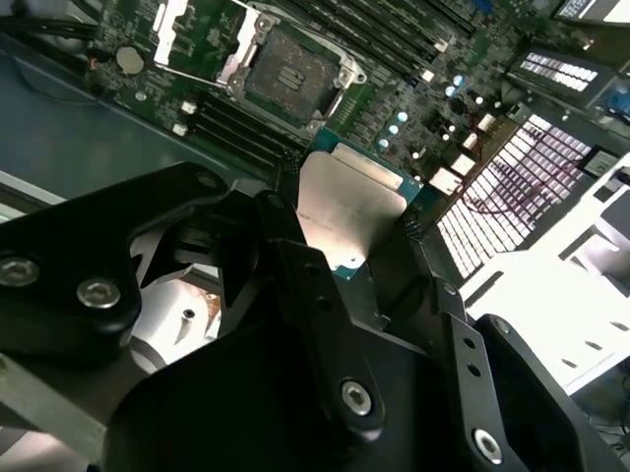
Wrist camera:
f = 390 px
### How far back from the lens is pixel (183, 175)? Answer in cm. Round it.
10 centimeters from the camera.

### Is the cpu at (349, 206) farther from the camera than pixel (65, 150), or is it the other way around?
Pixel (65, 150) is further.

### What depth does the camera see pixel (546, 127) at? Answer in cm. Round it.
Depth: 26 centimeters.

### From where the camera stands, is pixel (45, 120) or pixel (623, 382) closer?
The nearer one is pixel (45, 120).

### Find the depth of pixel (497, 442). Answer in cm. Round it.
The camera is 7 centimeters from pixel (497, 442).

